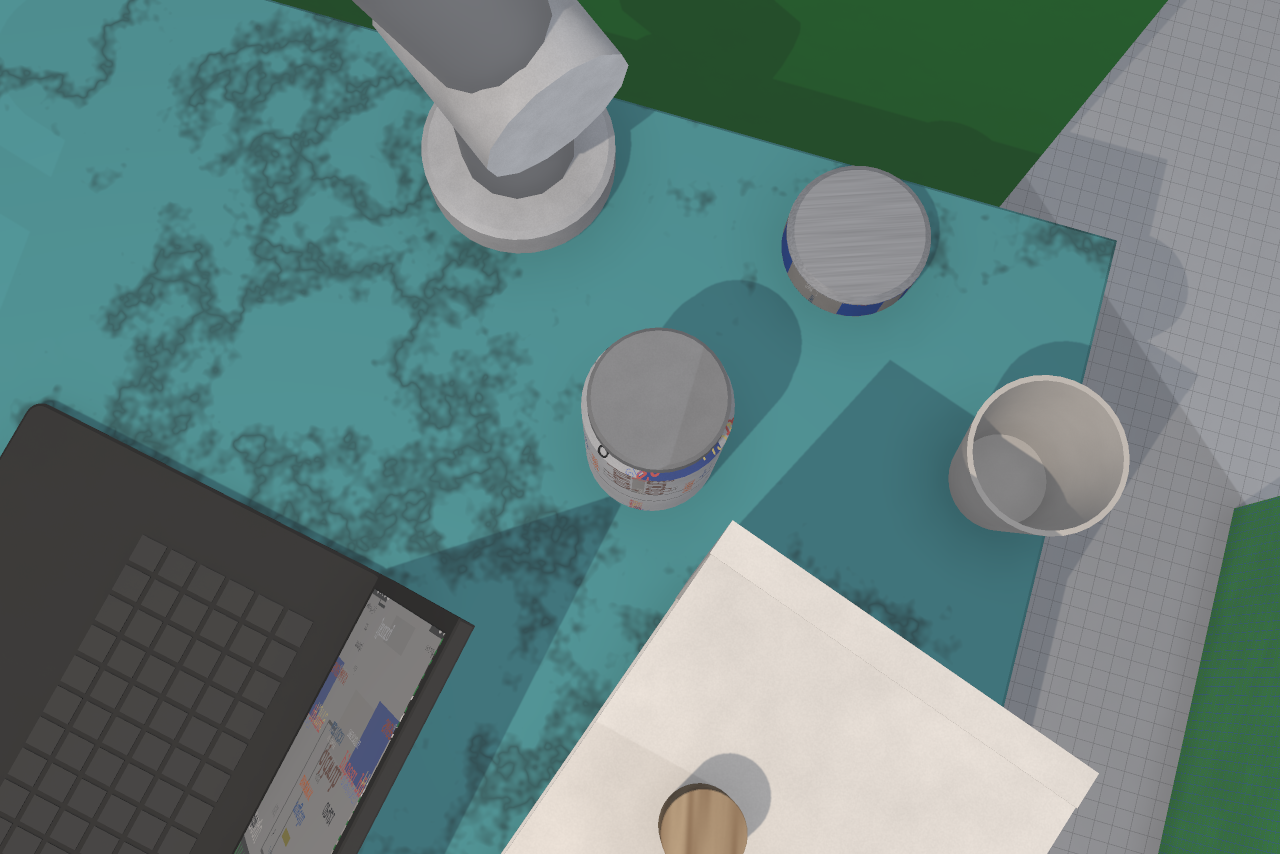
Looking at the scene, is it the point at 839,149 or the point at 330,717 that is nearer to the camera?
the point at 330,717

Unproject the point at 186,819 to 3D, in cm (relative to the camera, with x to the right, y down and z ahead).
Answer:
(-25.1, 21.7, 79.6)

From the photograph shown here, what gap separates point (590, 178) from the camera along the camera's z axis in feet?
2.76

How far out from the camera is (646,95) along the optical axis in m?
1.38

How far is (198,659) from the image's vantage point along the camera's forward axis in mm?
811

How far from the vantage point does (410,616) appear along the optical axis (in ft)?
2.31

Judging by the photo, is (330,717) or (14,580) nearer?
(330,717)

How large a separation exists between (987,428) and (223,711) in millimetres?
464

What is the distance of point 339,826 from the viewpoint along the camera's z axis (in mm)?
622

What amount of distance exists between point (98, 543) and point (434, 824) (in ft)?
0.82

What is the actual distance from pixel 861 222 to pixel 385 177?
289 mm

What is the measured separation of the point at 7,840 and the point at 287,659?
0.18 m

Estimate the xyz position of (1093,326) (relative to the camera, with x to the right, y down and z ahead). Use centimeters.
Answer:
(27.4, -6.1, 86.7)

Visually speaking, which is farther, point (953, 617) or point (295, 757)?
point (953, 617)

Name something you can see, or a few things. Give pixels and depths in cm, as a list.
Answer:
- jar (656, 417): 69.8 cm
- cup (1040, 459): 84.9 cm

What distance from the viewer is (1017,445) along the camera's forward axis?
85.0cm

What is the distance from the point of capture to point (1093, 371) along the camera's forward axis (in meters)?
1.52

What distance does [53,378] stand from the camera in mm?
851
